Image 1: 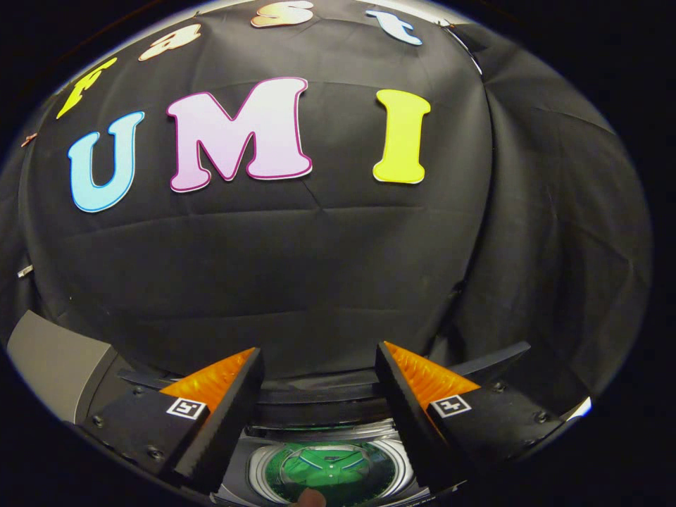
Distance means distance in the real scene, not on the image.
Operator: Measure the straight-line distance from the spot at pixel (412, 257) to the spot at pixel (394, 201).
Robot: 18.6 cm
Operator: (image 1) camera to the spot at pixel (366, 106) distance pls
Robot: 43.6 cm
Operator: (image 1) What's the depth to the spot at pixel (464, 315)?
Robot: 69.7 cm
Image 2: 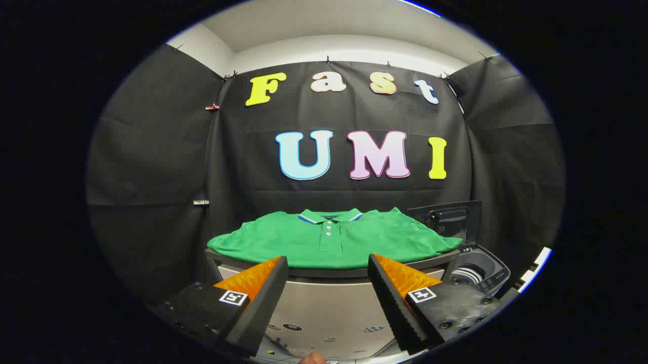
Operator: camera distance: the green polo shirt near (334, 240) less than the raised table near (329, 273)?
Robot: Nope
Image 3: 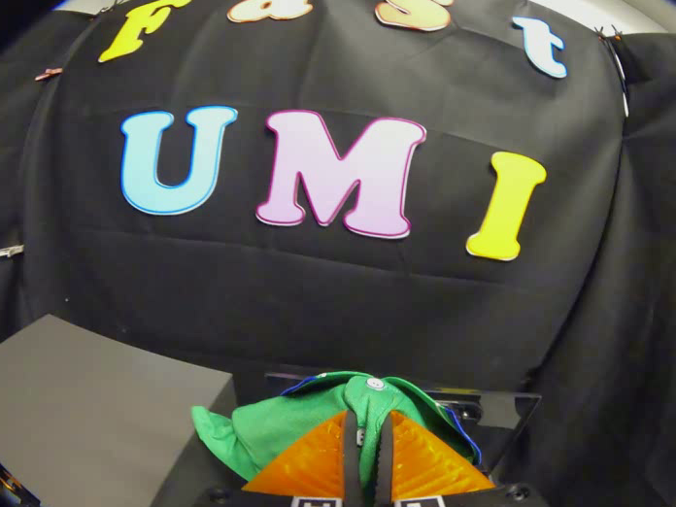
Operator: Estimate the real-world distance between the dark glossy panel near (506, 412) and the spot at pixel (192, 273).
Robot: 73.4 cm
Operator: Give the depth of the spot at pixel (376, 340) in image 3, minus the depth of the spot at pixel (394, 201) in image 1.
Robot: 21.0 cm
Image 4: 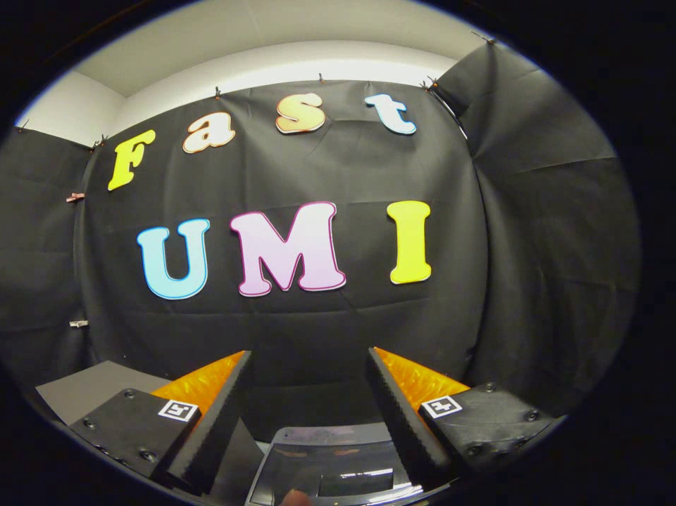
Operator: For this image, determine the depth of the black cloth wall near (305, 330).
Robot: 68.5 cm
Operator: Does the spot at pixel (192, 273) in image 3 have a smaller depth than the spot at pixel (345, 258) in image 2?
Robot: Nope
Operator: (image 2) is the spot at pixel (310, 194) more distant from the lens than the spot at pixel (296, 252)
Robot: Yep
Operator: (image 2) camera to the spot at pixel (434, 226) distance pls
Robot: 45.9 cm
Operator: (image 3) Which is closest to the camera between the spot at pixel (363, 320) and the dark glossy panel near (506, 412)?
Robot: The dark glossy panel near (506, 412)
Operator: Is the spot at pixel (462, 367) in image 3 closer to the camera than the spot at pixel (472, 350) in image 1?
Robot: Nope
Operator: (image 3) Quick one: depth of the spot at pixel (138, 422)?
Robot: 23.3 cm
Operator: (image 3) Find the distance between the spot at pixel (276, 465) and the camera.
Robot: 8.2 cm
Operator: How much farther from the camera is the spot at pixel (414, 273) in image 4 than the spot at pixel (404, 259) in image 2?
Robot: 54.3 cm
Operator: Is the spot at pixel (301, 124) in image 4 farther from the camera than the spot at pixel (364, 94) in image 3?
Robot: Yep
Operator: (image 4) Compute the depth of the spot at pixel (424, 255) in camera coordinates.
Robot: 73.0 cm
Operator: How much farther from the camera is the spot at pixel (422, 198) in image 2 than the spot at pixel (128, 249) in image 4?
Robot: 24.1 cm
